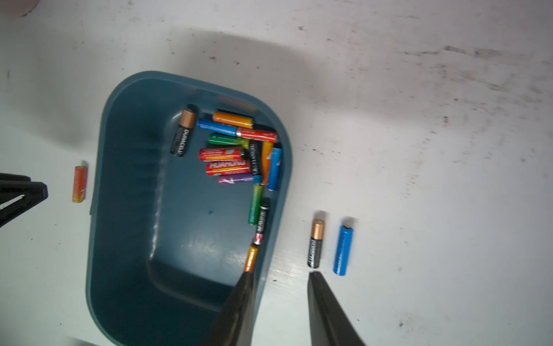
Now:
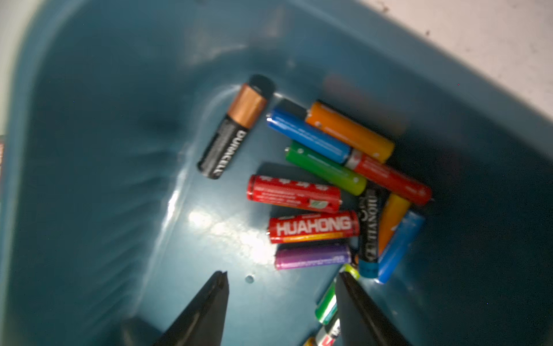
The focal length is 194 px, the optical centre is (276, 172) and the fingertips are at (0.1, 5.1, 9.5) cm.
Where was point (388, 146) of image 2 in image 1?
[250, 120]
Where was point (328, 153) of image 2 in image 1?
[227, 133]
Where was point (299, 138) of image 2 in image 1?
[213, 130]
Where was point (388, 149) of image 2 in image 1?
[251, 121]
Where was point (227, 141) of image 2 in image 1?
[180, 135]
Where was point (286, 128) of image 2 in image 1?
[205, 127]
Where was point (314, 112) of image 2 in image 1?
[215, 115]
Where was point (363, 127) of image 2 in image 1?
[238, 115]
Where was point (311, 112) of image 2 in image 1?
[213, 115]
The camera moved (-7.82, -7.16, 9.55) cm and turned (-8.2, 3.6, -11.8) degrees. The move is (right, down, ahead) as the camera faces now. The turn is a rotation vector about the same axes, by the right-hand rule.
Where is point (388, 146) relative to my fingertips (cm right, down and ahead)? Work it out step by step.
In image 1: (250, 120)
Lens distortion: small
With the camera's turn undone = (250, 120) rotated by (8.2, -3.6, 11.8) degrees = (251, 82)
Disparity in x = 251 - 388 = -137 px
Pixels from centre = 251 - 276 = -25 px
Depth = (focal length * move right - pixels from centre * move ahead) / disparity = (194 * (-7.82) - (-25) * 9.55) / (-137) = (-1517.08 - (-238.75)) / (-137) = -1278.33 / (-137) = 9.3 cm
Right of the camera = (x - centre x) * depth / focal length = (388 - 276) * 9.3 / 194 = 5.4 cm
Down from the camera = (y - centre y) * depth / focal length = (146 - 172) * 9.3 / 194 = -1.2 cm
Offset = (right, down, depth) - fingertips = (5.4, -1.2, 9.3) - (0.1, 5.1, 9.5) = (5.3, -6.3, -0.2) cm
Would the fingertips close on that exact spot? no
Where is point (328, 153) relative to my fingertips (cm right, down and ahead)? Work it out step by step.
In image 1: (227, 133)
Lens distortion: small
With the camera's turn undone = (227, 133) rotated by (8.2, -3.6, 11.8) degrees = (224, 91)
Disparity in x = 224 - 328 = -104 px
Pixels from centre = 224 - 276 = -52 px
Depth = (focal length * move right - pixels from centre * move ahead) / disparity = (194 * (-7.82) - (-52) * 9.55) / (-104) = (-1517.08 - (-496.6)) / (-104) = -1020.48 / (-104) = 9.8 cm
Right of the camera = (x - centre x) * depth / focal length = (328 - 276) * 9.8 / 194 = 2.6 cm
Down from the camera = (y - centre y) * depth / focal length = (153 - 172) * 9.8 / 194 = -1.0 cm
Offset = (right, down, depth) - fingertips = (2.6, -1.0, 9.8) - (0.1, 5.1, 9.5) = (2.5, -6.1, 0.3) cm
Would the fingertips close on that exact spot? no
